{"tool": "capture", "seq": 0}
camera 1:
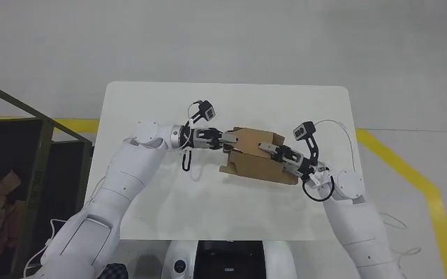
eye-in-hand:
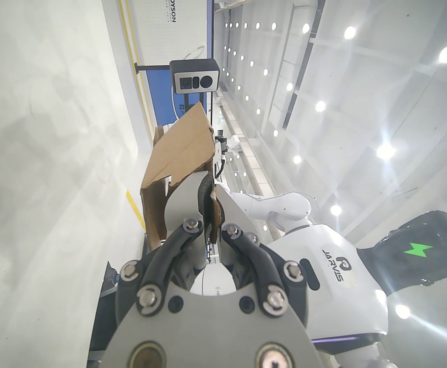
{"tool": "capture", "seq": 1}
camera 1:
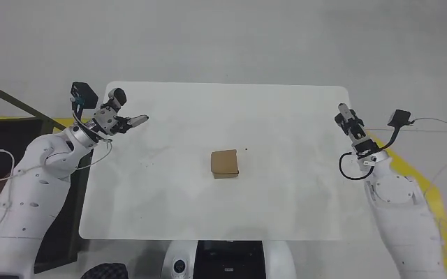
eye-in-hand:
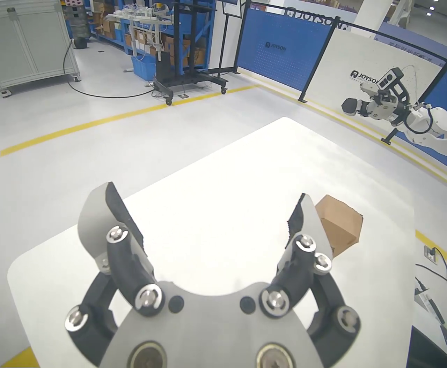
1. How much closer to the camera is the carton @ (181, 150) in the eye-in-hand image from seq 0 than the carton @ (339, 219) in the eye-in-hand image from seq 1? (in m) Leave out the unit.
0.17
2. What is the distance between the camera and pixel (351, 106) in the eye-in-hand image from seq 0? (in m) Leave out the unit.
3.56
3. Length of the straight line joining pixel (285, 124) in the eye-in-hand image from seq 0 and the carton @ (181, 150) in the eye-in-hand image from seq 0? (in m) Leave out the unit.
6.44
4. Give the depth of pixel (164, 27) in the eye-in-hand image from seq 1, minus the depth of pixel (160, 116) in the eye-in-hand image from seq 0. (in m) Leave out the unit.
-0.82
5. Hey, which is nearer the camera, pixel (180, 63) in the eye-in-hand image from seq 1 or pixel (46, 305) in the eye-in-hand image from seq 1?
pixel (46, 305) in the eye-in-hand image from seq 1
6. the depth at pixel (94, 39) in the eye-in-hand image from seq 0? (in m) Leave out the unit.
0.32
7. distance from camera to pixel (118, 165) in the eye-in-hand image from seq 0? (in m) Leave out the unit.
0.44
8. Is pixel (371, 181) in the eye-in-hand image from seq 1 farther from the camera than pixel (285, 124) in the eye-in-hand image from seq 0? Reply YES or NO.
NO.
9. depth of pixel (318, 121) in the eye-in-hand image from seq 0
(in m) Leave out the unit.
4.39
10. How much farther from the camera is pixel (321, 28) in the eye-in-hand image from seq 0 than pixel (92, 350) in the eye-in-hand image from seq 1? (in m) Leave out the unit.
3.68
